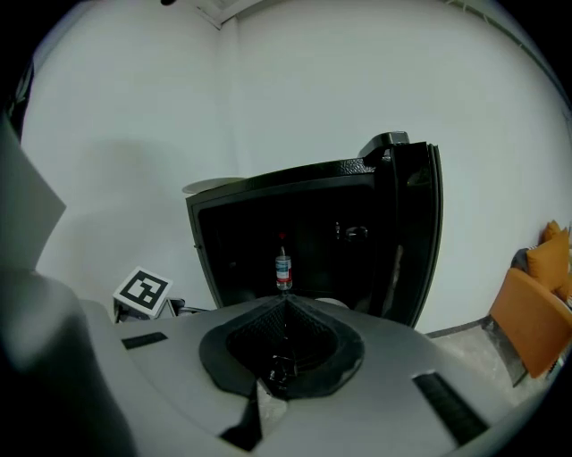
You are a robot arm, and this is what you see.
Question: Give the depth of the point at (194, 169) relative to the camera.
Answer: 528mm.

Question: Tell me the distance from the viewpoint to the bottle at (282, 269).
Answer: 493mm.

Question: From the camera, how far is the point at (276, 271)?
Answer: 507mm.

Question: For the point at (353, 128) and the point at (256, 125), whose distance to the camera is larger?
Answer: The point at (256, 125).

